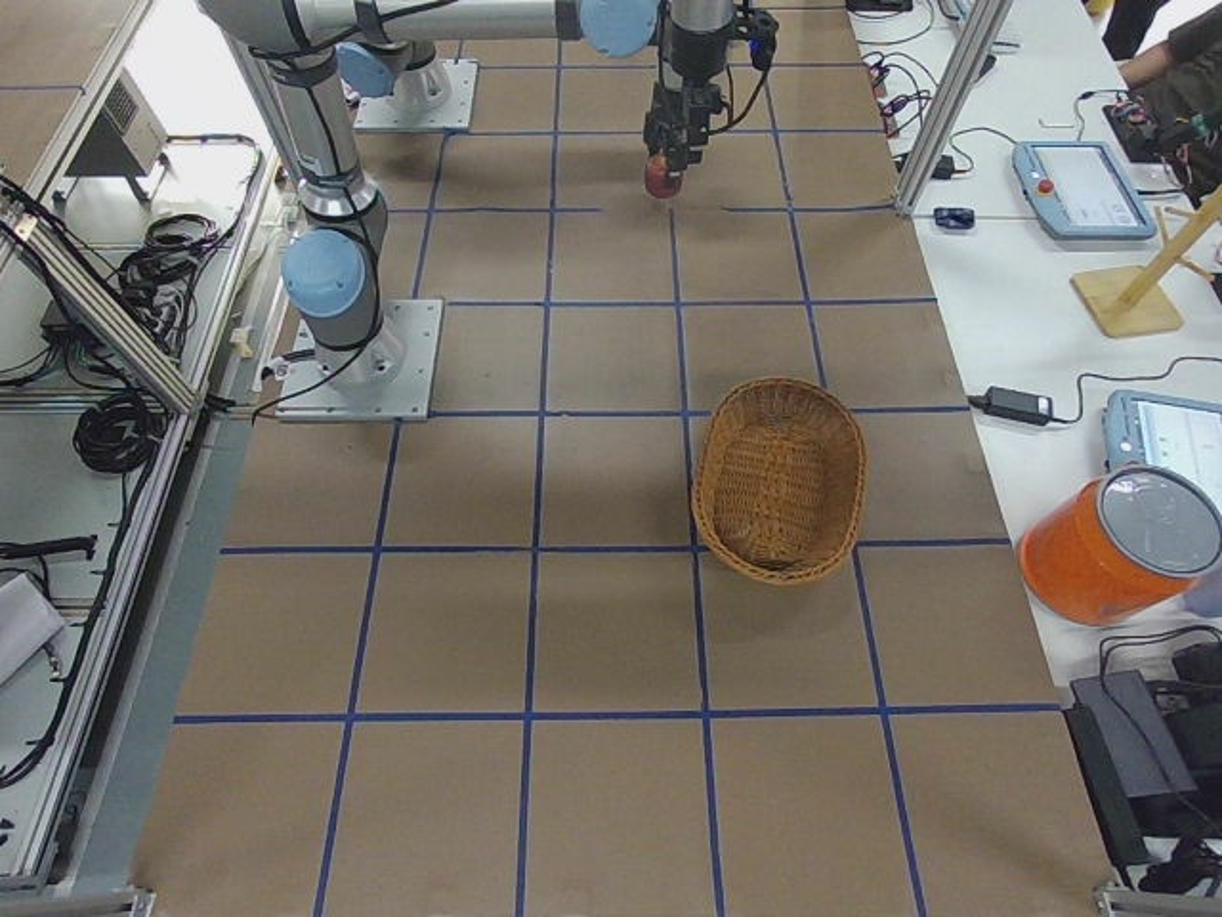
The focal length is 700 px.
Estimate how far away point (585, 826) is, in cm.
88.3
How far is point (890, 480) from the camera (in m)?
1.118
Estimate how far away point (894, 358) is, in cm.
123.2
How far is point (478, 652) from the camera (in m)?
0.989
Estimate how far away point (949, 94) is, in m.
1.184
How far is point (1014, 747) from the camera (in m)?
0.920
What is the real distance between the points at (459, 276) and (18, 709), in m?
1.400
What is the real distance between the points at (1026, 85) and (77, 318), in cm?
232.7
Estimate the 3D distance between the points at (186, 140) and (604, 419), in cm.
224.1
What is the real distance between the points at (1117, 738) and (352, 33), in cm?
124.1
